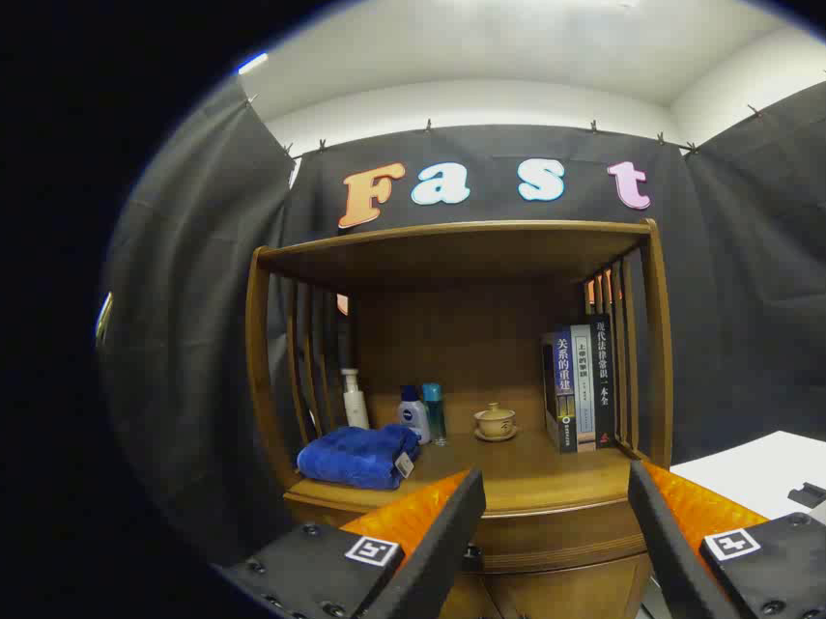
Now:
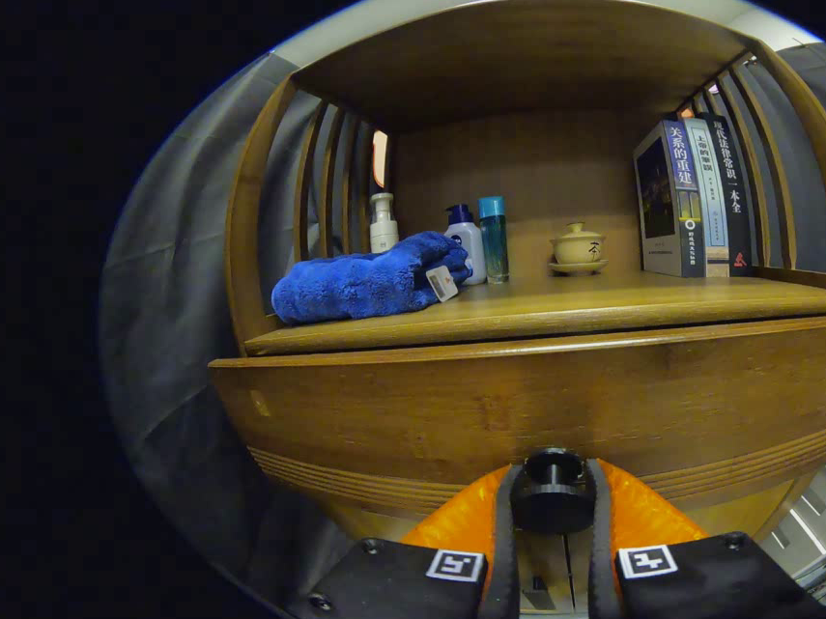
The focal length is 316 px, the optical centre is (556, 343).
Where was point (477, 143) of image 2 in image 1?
[422, 318]
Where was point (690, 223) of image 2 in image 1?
[566, 419]
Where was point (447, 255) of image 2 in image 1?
[405, 444]
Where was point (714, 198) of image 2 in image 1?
[585, 398]
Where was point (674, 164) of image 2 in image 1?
[558, 374]
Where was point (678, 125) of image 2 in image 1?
[566, 335]
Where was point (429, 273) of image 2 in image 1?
[397, 463]
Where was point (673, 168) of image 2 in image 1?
[557, 376]
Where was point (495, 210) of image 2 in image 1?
[434, 396]
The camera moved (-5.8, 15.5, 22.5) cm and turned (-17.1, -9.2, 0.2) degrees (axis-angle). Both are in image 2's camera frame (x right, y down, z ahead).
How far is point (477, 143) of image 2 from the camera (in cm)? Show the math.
In image 1: (422, 318)
Lens distortion: too large to triangulate
Estimated depth ≈ 46.4 cm
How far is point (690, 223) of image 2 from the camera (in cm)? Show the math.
In image 1: (566, 419)
Lens distortion: too large to triangulate
Estimated depth ≈ 34.4 cm
